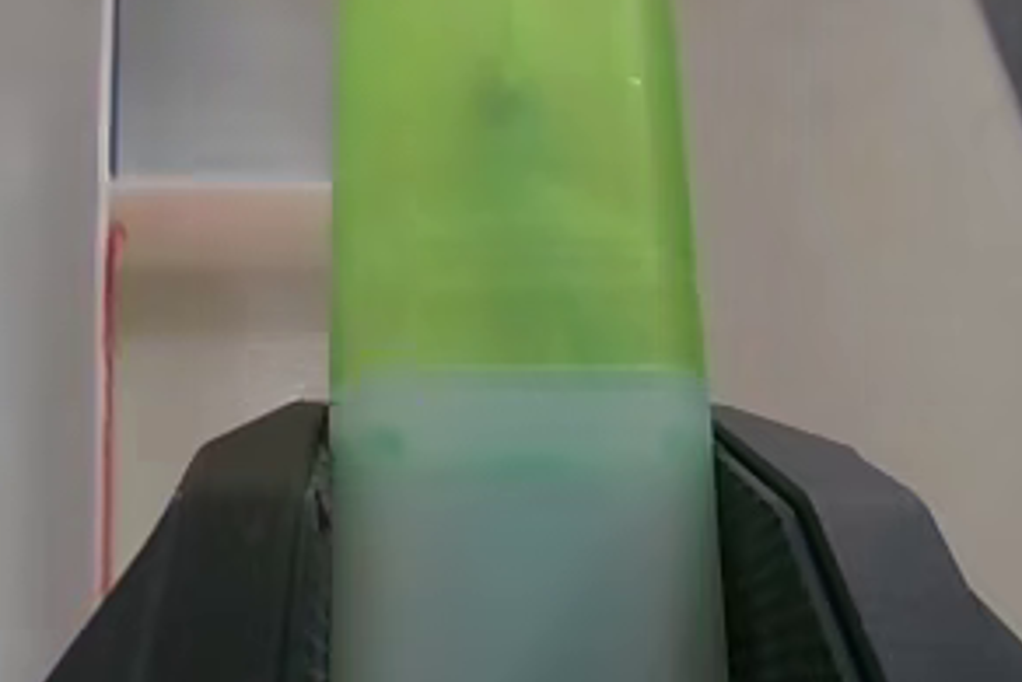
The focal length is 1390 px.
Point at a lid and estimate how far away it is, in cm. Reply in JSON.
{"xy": [512, 173], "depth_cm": 9.5}
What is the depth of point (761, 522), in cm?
8.0
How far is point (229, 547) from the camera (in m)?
0.077
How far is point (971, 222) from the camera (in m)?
0.186
